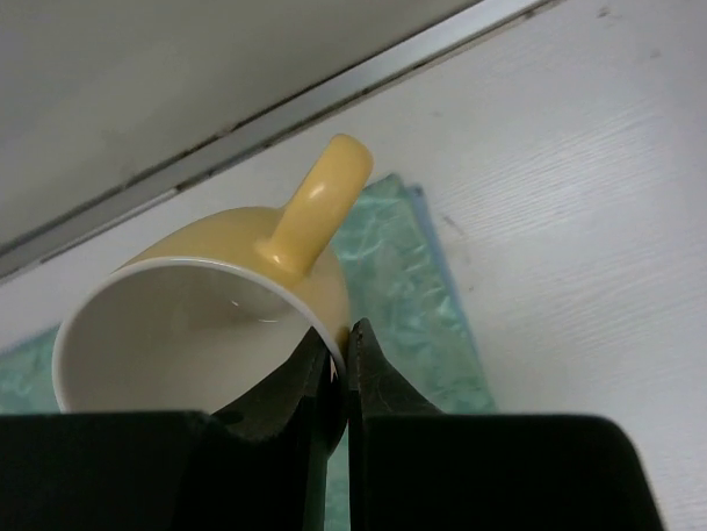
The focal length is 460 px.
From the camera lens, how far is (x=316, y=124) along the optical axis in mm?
384

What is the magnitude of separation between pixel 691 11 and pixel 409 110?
0.198 metres

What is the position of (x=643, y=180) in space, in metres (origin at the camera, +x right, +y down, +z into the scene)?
(0.200, -0.058, 0.310)

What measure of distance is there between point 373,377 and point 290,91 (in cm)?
34.7

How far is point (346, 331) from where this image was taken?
13.1 centimetres

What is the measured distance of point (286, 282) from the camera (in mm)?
114

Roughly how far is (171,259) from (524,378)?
11.37 inches

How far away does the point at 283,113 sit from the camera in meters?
0.396

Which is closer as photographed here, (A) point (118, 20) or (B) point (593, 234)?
(A) point (118, 20)

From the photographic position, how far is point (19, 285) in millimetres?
488

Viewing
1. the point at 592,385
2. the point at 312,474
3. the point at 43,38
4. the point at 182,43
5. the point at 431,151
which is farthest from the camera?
the point at 431,151

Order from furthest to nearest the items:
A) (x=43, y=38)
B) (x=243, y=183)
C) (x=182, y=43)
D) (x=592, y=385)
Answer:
(x=243, y=183) → (x=592, y=385) → (x=182, y=43) → (x=43, y=38)

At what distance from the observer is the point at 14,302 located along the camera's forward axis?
0.488 m

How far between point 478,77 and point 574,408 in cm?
25.3

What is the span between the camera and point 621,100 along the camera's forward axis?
31.5 centimetres

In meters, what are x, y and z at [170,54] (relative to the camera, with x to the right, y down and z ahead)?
(-0.118, -0.136, 0.295)

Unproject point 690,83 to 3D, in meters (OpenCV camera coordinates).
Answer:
(0.227, -0.123, 0.303)

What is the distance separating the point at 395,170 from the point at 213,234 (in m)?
0.255

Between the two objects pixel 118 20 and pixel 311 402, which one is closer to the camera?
pixel 311 402

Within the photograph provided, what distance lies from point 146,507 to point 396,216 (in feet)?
1.099

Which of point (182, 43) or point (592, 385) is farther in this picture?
point (592, 385)

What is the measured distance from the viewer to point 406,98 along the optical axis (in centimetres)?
36.1

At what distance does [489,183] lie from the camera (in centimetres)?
34.1
